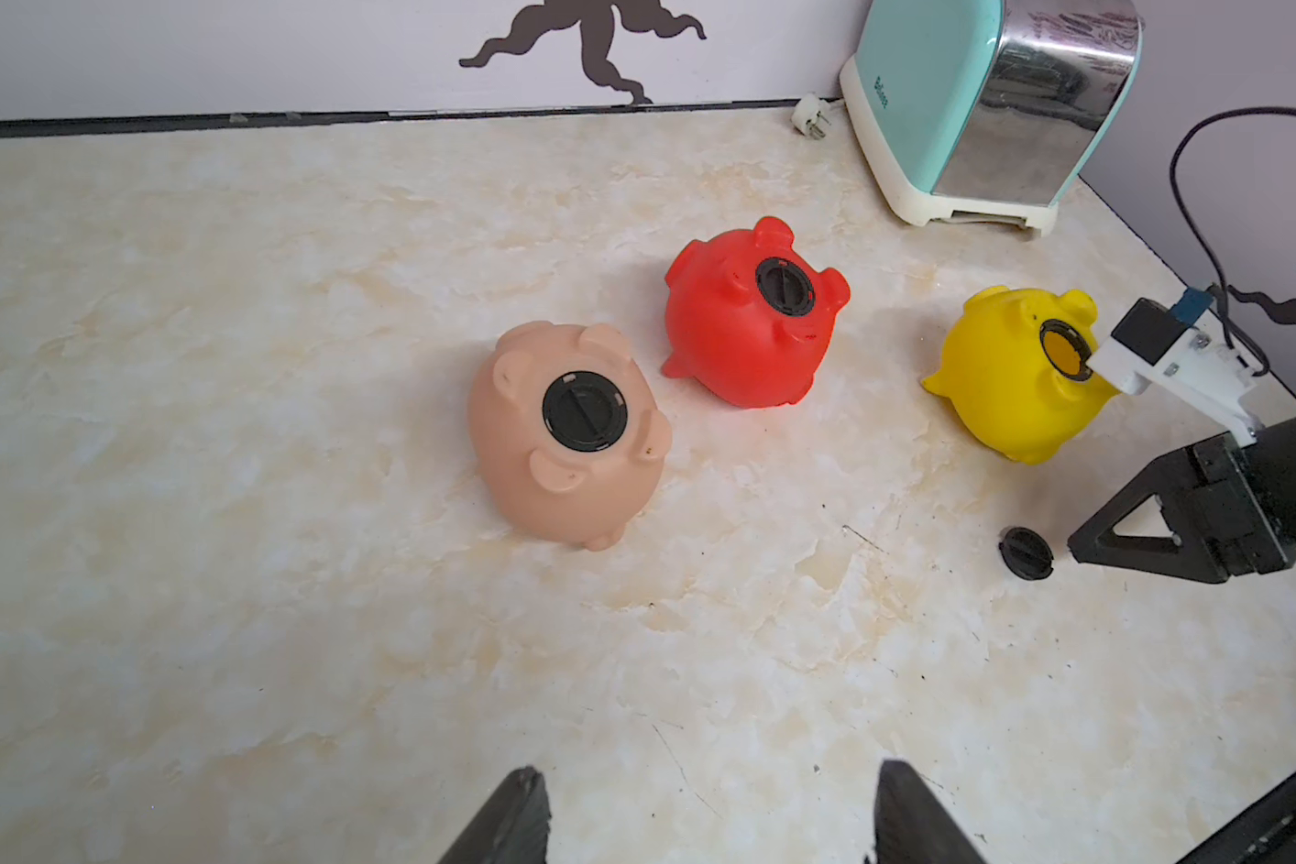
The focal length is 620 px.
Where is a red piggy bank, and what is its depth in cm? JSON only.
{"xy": [722, 345], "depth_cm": 38.9}
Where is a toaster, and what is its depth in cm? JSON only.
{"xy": [921, 51], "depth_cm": 57.4}
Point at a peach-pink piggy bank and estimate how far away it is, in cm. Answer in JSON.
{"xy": [521, 469], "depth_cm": 30.4}
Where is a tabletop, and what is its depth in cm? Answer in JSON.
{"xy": [103, 402], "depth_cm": 36.8}
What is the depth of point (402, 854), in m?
0.287
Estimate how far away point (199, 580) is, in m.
0.329
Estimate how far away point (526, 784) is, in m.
0.091
